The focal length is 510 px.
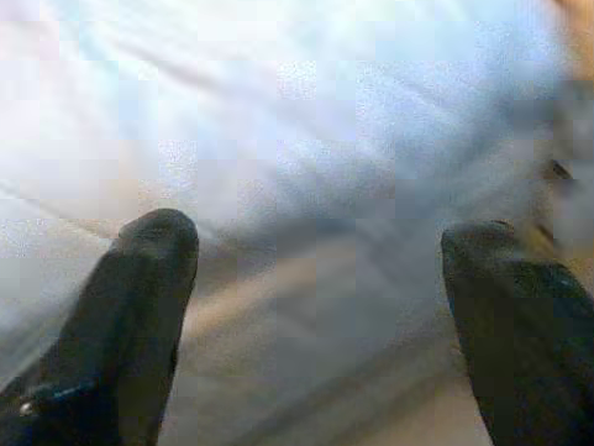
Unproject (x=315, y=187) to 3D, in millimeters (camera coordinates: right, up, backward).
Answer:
(9, 17, -245)

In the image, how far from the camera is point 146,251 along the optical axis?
0.08m

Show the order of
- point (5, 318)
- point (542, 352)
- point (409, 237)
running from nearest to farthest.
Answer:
1. point (542, 352)
2. point (5, 318)
3. point (409, 237)

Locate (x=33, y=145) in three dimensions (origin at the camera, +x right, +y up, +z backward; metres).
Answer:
(-0.124, 0.036, -0.229)

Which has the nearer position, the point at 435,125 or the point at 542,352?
the point at 542,352

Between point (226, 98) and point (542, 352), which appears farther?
point (226, 98)

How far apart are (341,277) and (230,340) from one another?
7.5cm

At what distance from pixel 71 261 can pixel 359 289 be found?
0.573ft

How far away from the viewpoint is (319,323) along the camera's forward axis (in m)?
0.33

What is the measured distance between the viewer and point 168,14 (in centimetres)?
28.1

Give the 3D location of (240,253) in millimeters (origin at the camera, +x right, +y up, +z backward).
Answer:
(-28, -15, -244)

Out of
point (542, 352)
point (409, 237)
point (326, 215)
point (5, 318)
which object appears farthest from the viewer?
point (409, 237)

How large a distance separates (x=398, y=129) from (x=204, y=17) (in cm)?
12.7

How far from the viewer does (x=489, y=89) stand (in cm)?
28.8

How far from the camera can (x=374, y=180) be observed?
0.859 ft

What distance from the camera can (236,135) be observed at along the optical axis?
0.24 meters

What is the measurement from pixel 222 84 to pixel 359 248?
11.8cm

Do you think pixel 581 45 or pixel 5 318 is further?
pixel 581 45

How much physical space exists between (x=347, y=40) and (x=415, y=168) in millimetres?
81

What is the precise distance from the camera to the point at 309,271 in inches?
11.01

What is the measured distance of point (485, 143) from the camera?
296 millimetres

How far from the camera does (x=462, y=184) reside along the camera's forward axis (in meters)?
0.30

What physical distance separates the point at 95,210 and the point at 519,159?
0.823 ft
